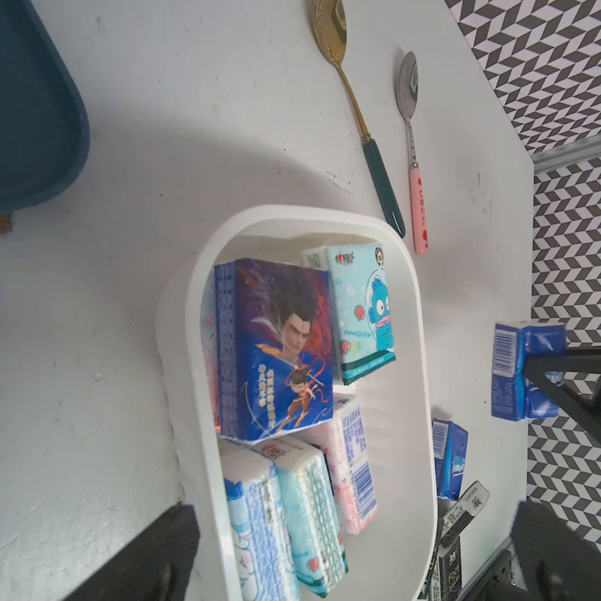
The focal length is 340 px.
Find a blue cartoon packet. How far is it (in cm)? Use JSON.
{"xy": [352, 261], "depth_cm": 20.7}
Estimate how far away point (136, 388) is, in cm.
16.7
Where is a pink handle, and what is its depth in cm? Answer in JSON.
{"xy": [418, 226], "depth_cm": 35.5}
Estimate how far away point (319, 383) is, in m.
0.185
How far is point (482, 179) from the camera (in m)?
0.507
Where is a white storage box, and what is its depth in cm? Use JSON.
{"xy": [385, 562], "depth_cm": 25.8}
